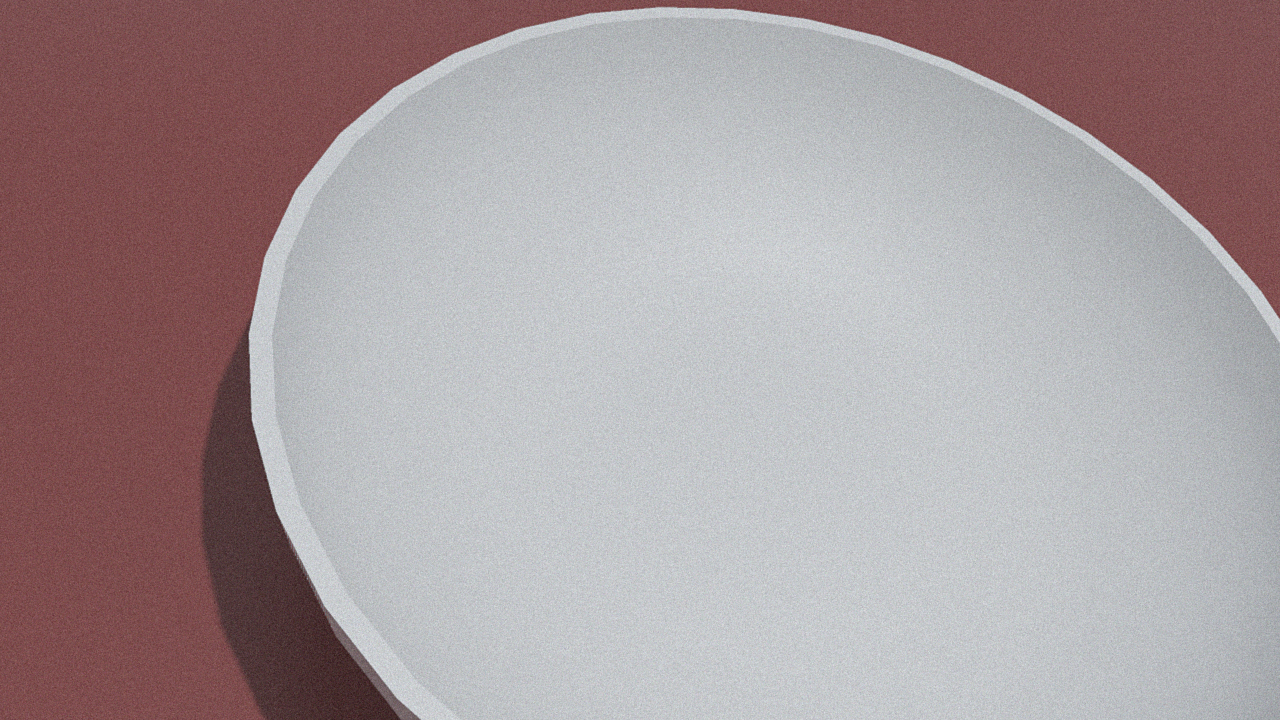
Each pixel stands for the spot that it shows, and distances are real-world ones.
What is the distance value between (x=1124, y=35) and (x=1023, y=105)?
130mm

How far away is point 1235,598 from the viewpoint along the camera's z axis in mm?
199

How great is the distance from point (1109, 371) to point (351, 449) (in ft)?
0.450

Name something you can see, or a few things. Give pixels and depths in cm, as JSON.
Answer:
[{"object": "bowl", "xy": [765, 393], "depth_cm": 23.8}]

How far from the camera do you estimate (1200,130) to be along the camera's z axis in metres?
0.326

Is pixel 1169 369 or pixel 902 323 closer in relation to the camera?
pixel 1169 369

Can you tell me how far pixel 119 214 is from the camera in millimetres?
243

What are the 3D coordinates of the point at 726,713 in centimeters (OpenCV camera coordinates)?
(1.3, 5.4, 19.6)

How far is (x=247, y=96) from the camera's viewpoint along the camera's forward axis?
270 mm

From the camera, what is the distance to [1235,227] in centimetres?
30.3

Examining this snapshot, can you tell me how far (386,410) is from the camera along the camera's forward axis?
0.205 meters

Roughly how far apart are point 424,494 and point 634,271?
6.7 cm

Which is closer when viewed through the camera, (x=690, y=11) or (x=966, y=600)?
(x=966, y=600)

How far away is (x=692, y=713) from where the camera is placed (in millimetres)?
194

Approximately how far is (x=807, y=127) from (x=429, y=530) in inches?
4.43

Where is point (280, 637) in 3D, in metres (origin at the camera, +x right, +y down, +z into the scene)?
(-0.055, 0.042, 0.195)

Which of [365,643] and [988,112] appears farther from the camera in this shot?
[988,112]

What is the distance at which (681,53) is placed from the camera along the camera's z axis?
243 millimetres
